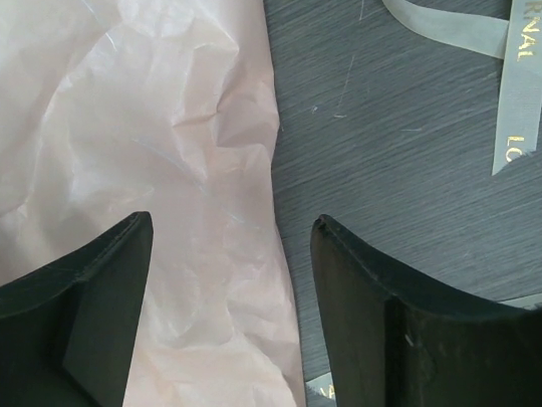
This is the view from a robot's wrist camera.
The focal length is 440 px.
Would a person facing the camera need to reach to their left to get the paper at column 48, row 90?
no
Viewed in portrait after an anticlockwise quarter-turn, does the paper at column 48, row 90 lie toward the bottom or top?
bottom
